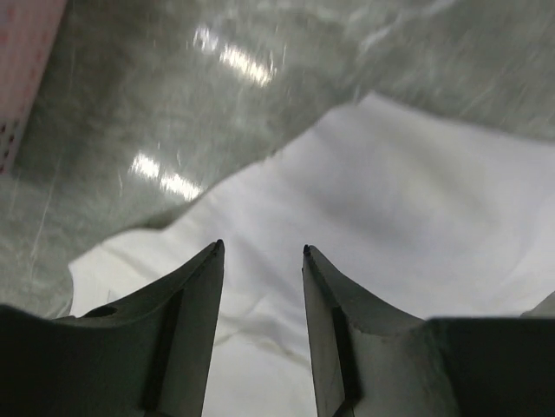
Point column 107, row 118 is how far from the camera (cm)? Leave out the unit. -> 21.5
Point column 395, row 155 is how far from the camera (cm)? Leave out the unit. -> 21.6
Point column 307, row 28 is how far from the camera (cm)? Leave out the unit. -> 19.5
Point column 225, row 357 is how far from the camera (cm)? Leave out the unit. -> 27.2
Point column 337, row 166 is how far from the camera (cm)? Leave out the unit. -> 22.0
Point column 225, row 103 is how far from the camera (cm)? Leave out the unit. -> 21.0
